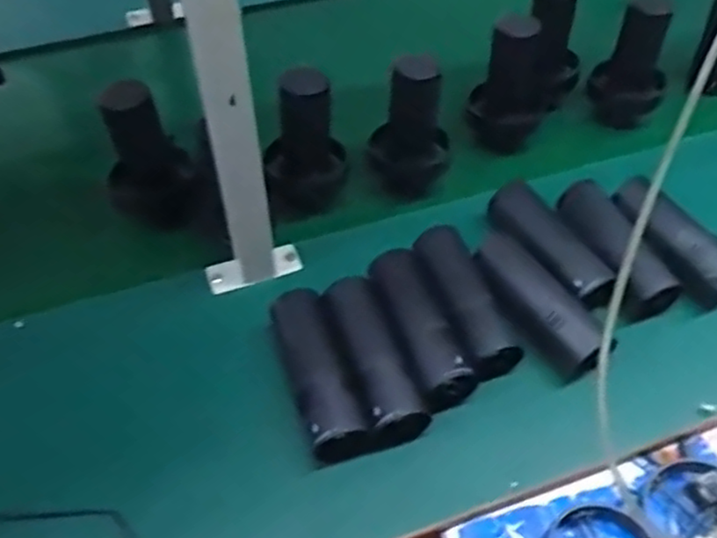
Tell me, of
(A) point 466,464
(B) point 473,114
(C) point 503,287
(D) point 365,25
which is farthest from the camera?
(D) point 365,25

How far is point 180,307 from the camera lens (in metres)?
0.775

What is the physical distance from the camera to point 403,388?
640 mm

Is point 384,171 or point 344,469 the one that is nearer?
point 344,469

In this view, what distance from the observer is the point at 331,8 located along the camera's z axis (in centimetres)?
107.1

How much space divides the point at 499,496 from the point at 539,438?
68 millimetres

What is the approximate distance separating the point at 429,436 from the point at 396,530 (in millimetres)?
93

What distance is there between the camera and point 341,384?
63.8cm

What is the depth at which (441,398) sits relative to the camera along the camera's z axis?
2.135 feet

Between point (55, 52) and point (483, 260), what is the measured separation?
0.728 m

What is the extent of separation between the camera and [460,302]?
2.227 ft

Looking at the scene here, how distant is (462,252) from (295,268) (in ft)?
0.609

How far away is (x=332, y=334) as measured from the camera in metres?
0.668

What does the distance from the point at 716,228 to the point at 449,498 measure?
48.9cm

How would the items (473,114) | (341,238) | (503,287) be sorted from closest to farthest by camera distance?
1. (503,287)
2. (341,238)
3. (473,114)

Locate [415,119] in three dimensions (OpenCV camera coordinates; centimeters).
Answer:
(6.5, -17.1, 80.5)

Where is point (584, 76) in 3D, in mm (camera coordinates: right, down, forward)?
(304, -259, 940)

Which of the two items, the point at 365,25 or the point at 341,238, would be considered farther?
the point at 365,25

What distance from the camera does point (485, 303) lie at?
69.0 cm

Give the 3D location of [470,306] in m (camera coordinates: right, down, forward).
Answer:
(0.109, 0.036, 0.680)

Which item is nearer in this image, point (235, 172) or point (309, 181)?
point (235, 172)

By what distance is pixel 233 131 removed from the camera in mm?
610

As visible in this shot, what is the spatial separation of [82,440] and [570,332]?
22.88 inches
